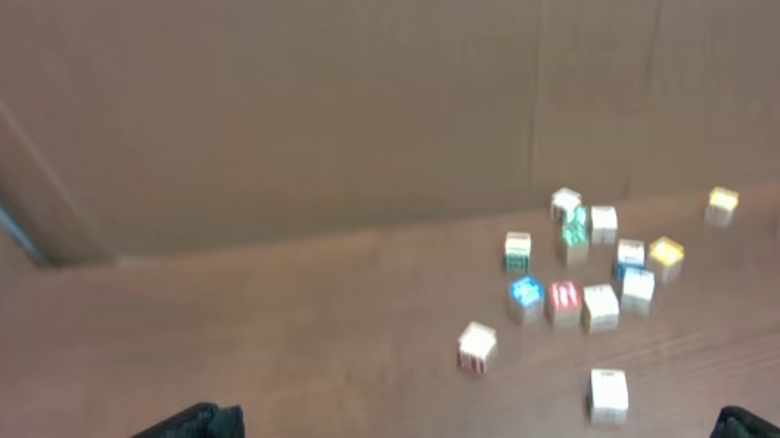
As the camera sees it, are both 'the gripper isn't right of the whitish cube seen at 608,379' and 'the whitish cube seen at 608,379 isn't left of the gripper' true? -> Yes.
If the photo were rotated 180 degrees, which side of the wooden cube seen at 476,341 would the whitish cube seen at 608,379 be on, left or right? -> Left.
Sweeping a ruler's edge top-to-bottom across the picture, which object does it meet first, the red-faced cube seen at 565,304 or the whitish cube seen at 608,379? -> The red-faced cube.
